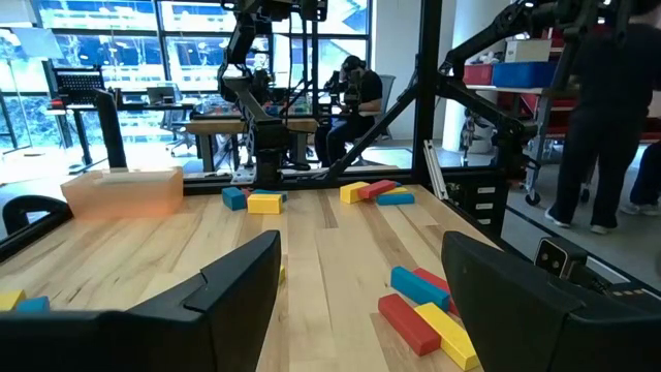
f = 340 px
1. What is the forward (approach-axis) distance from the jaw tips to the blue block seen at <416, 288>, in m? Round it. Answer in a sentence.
The remaining forward travel before the fingers are even with the blue block seen at <416, 288> is 0.22 m.
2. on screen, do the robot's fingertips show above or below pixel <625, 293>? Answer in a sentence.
The robot's fingertips appear above pixel <625, 293> in the photo.
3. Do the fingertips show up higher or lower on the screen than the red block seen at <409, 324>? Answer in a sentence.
The fingertips are higher in the image.
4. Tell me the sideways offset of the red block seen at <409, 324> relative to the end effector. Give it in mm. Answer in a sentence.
Relative to the jaws, the side-to-side position of the red block seen at <409, 324> is 63 mm to the right.
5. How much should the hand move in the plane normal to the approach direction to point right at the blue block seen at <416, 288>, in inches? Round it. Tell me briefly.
You'd move 3 in to the right and 7 in down.
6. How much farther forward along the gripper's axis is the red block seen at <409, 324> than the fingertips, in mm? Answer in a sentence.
Only counting the approach direction, the red block seen at <409, 324> is forward of the fingertip plane by 164 mm.
